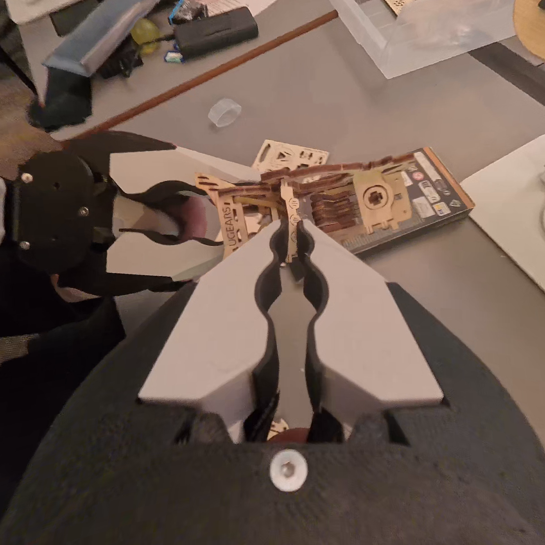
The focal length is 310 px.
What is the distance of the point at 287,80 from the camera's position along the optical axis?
1.490 feet

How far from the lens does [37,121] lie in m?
0.501

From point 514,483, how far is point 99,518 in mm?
64

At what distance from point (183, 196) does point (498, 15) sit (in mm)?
479

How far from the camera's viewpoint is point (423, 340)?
0.248 feet

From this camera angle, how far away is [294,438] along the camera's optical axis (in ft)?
0.951

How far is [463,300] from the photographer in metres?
0.303

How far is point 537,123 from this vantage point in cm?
35.6

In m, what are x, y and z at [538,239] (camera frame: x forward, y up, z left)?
(0.305, 0.035, -0.276)

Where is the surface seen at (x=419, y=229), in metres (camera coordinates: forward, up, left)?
(0.313, 0.045, -0.153)

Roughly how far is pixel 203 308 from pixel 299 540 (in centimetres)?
5.5

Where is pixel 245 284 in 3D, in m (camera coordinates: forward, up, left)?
(0.095, -0.003, 0.008)

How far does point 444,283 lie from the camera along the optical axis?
31.2 centimetres

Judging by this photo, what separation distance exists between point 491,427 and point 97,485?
2.67 inches

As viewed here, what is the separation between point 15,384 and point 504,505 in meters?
0.428

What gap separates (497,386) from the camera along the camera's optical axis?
2.57 inches

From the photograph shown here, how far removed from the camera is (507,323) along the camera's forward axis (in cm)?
28.9

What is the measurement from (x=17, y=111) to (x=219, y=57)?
5.654ft
